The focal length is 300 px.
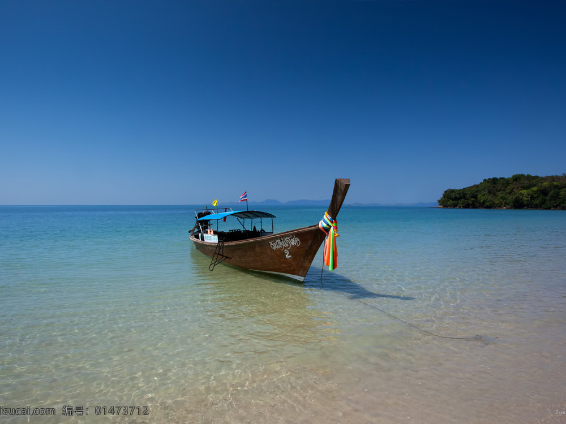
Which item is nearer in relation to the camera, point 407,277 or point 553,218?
point 407,277

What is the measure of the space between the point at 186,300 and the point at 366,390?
553 cm

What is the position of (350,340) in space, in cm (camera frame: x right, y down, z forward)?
(125, 246, 570)

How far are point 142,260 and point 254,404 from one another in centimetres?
1187

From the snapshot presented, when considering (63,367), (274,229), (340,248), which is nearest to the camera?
(63,367)

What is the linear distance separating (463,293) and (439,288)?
625mm

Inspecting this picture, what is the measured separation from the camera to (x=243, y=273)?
1144 cm

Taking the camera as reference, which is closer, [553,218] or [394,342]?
[394,342]

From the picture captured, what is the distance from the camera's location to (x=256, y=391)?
4.07 m

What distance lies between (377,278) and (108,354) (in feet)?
27.8

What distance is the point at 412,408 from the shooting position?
3766 millimetres

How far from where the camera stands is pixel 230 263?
1189 centimetres

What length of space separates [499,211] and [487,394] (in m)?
91.3

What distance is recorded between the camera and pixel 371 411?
3.70 meters

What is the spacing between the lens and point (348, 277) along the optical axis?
1093 cm

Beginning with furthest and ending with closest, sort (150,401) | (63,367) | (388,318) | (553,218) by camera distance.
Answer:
(553,218) > (388,318) > (63,367) > (150,401)

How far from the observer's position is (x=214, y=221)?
4143 cm

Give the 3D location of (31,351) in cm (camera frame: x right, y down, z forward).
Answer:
(-457, 256, 507)

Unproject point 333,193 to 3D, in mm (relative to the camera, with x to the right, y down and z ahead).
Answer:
(1278, -449, 7739)

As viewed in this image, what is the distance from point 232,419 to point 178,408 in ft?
2.49

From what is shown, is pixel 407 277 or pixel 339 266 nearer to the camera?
pixel 407 277

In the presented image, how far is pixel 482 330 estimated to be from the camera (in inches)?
246

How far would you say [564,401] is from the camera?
3.97 metres
